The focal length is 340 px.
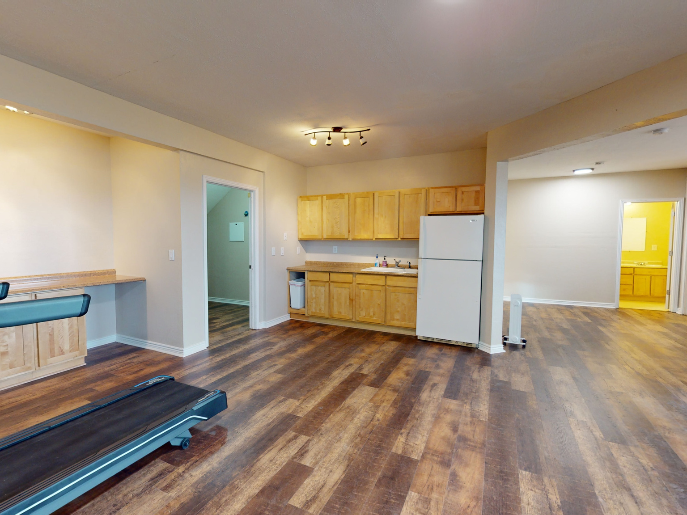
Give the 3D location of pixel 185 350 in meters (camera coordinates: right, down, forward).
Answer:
(-1.85, 1.08, 3.80)

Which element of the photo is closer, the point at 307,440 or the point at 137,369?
the point at 307,440

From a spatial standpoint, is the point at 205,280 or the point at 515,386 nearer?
the point at 515,386

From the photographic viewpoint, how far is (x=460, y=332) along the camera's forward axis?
4406 mm

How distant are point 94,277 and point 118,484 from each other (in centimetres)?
287

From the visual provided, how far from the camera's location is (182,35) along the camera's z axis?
6.90ft

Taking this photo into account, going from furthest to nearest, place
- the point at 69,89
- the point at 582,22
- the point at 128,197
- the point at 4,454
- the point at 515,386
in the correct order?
the point at 128,197 > the point at 515,386 > the point at 69,89 > the point at 582,22 > the point at 4,454

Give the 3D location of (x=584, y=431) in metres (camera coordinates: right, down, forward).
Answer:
(1.72, 1.26, 2.55)

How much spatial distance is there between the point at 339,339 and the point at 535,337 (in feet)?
8.89

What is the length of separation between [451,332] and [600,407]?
173 centimetres

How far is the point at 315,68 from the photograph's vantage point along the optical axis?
100 inches

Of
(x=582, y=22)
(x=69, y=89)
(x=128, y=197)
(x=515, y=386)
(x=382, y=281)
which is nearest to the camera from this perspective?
(x=582, y=22)

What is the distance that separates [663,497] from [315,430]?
198cm

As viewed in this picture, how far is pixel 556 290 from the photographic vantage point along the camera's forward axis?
279 inches

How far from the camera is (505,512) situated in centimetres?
178

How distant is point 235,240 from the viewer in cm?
669

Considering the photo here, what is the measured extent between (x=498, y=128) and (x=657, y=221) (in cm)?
698

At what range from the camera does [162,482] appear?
1867 millimetres

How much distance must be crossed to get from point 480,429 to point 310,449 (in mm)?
1252

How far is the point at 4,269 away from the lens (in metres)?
3.27

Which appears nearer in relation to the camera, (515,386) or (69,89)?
(69,89)

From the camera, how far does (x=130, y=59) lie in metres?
2.35

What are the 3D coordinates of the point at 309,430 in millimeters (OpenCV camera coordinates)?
(-259, 1248, 2422)
